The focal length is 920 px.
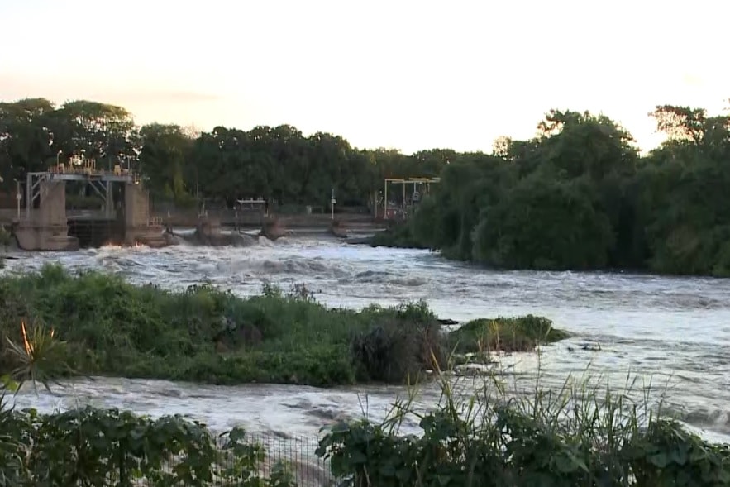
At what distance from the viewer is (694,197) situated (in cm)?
5062

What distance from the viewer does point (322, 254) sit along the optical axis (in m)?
66.0

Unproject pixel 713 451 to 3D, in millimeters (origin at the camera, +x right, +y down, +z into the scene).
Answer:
(1945, 1160, 5141)

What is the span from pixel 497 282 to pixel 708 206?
655 inches

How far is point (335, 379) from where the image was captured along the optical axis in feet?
47.0

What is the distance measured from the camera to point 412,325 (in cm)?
1638

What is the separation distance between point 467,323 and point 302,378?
26.2 feet

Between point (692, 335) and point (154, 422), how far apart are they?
19.3 metres

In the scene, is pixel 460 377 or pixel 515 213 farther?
pixel 515 213

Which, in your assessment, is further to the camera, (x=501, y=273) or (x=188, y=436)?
(x=501, y=273)

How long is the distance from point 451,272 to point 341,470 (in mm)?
42622

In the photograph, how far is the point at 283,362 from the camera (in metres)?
14.6

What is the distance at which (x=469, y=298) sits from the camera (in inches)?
1312

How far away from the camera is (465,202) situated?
2447 inches

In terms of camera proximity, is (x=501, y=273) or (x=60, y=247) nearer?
(x=501, y=273)

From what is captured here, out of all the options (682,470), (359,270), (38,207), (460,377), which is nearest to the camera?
(682,470)

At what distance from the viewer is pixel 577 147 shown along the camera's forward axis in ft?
198

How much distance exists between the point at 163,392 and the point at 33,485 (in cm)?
777

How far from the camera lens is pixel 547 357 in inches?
700

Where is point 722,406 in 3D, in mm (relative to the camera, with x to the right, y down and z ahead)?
(5157, 2352, 13281)

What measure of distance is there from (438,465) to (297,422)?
6032 mm

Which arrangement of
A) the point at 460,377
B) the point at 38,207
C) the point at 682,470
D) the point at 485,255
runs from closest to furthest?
the point at 682,470, the point at 460,377, the point at 485,255, the point at 38,207

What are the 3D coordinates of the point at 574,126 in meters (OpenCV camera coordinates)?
(14.00, -7.77, 61.31)
